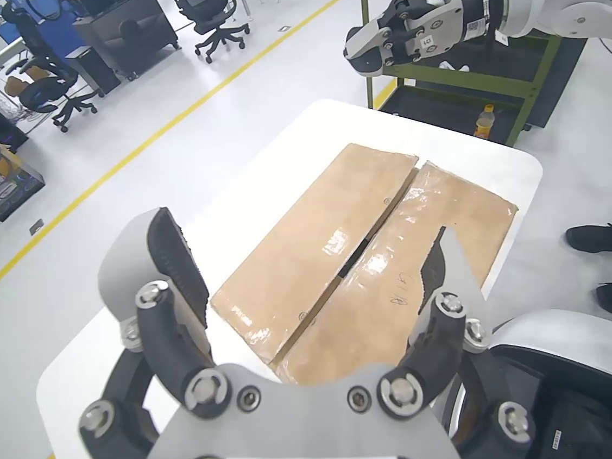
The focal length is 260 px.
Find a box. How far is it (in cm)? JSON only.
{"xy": [327, 298], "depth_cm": 28.1}
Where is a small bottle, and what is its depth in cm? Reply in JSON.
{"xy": [484, 123], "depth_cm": 107.7}
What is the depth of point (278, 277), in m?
0.30
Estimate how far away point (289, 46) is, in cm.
248.8
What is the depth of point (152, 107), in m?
2.42
